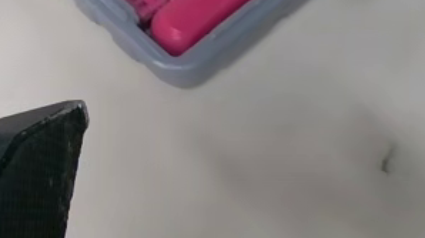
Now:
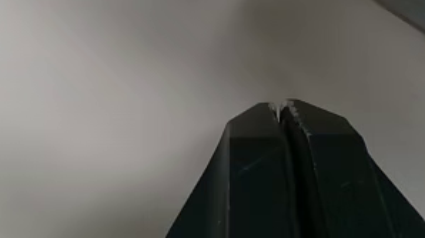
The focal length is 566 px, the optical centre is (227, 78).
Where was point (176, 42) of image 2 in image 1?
out of view
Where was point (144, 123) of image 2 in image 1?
out of view
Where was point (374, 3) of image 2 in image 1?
out of view
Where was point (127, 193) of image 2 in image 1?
out of view
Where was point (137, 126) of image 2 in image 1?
out of view
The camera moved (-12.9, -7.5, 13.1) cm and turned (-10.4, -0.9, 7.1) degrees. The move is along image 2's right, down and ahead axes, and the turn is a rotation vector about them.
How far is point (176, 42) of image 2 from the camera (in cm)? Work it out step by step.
Match in image 1: out of view, so can't triangulate
Depth by eye ≈ 11.2 cm
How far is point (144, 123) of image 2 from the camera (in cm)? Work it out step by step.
Match in image 1: out of view, so can't triangulate
Depth by eye ≈ 10.8 cm
